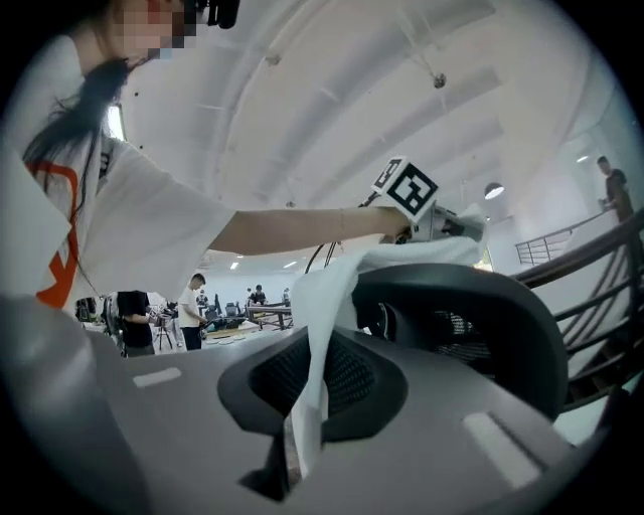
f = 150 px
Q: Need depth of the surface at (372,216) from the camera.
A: Its depth is about 25 cm.
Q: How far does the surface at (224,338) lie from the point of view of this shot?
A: 148 cm from the camera.
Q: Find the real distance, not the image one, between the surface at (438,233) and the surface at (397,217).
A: Estimated: 7 cm.
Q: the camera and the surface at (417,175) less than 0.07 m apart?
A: No.
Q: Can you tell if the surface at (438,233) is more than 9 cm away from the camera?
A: Yes.
